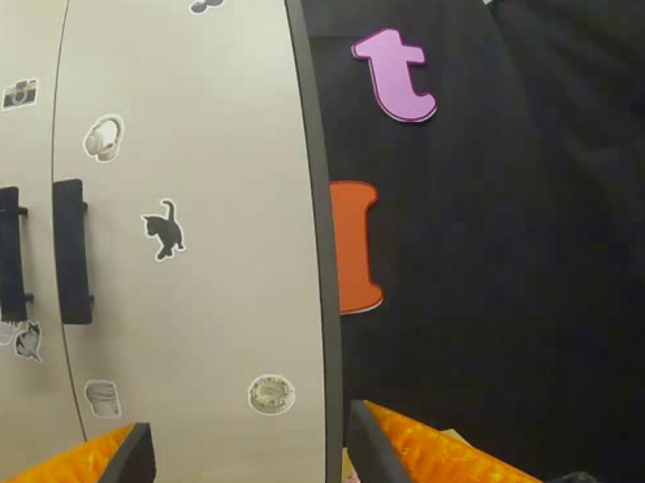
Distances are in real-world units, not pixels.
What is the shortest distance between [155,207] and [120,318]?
0.408ft

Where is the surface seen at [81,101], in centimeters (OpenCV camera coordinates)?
(-23.2, -16.1, 33.9)

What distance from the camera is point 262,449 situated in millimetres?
367

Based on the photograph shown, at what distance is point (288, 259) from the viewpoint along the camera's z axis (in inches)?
14.29

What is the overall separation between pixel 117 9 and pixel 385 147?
0.598 m

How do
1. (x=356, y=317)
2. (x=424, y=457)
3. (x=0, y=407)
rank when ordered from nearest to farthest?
1. (x=424, y=457)
2. (x=0, y=407)
3. (x=356, y=317)

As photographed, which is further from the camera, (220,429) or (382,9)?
(382,9)

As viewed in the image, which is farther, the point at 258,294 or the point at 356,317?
the point at 356,317

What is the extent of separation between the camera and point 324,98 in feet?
2.666

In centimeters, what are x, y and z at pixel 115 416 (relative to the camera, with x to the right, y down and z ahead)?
(-20.1, 20.5, 34.8)

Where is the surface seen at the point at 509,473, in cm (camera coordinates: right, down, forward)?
(5.7, 7.2, 9.1)

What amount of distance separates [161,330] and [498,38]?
103.6cm

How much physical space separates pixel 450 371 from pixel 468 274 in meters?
0.248

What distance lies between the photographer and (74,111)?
338 millimetres

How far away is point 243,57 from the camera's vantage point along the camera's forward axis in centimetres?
35.8

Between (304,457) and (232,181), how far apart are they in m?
0.320

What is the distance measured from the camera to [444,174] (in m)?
0.844

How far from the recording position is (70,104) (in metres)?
0.338

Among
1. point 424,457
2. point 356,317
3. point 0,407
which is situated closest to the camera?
point 424,457

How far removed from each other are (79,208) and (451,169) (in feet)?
2.411

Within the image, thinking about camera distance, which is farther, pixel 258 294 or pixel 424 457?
pixel 258 294

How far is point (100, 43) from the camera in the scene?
34.1 centimetres

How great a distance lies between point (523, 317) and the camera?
0.867 metres
